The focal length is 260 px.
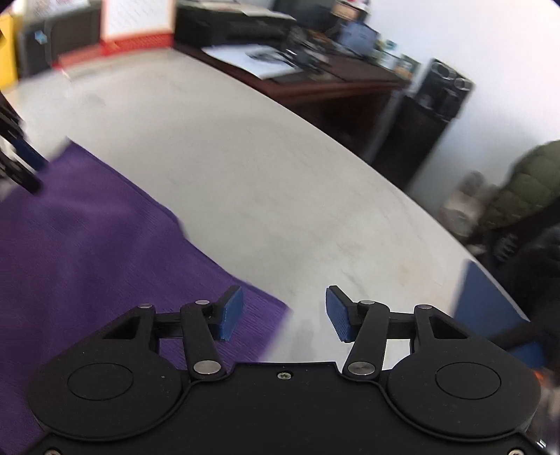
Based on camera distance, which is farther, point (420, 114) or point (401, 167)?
point (401, 167)

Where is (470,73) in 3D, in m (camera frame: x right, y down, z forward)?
(1.119, -0.949, 1.051)

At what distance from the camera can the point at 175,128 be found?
313mm

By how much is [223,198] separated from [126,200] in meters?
0.099

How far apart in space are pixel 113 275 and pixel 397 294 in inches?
10.07

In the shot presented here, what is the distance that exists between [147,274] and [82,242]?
0.073 metres

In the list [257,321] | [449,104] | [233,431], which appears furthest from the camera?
[449,104]

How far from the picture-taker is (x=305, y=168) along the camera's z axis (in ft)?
1.062

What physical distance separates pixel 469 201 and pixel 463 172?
7.80 inches

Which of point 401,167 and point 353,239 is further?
point 401,167

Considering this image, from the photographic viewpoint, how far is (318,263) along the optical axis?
237 mm

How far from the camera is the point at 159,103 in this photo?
35.0 cm

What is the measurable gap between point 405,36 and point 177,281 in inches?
73.48

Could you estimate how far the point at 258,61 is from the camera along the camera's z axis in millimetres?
626

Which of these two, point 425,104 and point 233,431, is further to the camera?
point 425,104

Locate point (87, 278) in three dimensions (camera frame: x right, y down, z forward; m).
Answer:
(-0.157, 0.037, 0.164)

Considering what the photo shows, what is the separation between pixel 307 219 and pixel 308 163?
9.8cm

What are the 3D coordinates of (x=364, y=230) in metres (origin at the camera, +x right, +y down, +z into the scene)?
(0.089, -0.002, 0.280)

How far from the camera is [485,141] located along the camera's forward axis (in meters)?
1.180

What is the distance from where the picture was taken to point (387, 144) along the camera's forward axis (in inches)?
57.09

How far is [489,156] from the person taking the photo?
1.202 metres

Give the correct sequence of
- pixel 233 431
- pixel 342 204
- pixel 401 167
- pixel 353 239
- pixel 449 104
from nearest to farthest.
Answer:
pixel 233 431 → pixel 353 239 → pixel 342 204 → pixel 449 104 → pixel 401 167

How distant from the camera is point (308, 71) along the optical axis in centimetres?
68.4
